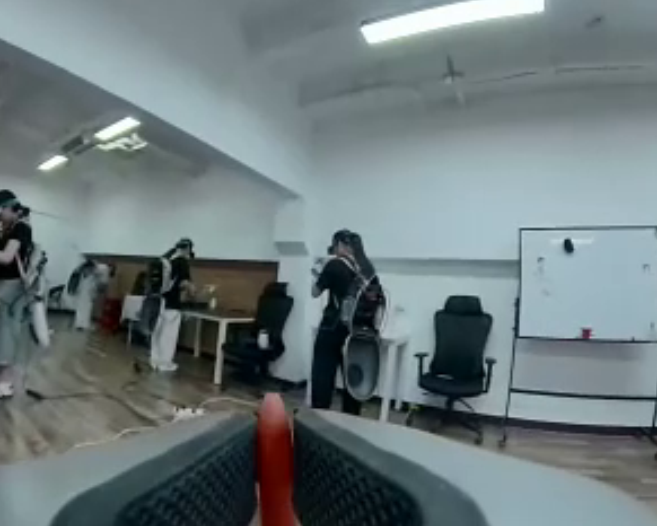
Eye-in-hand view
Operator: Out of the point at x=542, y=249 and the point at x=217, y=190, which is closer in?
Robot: the point at x=542, y=249
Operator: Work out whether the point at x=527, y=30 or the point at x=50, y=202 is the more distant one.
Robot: the point at x=50, y=202
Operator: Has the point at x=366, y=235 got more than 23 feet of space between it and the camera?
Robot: no
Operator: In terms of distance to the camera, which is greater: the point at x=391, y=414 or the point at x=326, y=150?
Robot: the point at x=326, y=150
